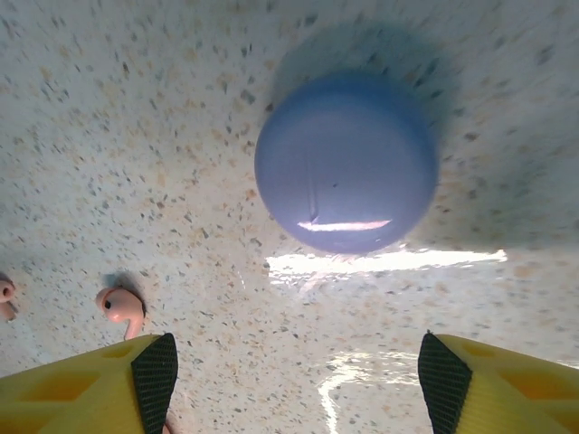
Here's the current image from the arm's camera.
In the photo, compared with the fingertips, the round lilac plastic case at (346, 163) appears higher.
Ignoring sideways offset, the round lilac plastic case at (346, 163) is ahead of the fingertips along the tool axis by 0.02 m.
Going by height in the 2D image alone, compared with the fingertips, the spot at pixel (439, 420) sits lower.
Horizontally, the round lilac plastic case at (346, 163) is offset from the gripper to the right.
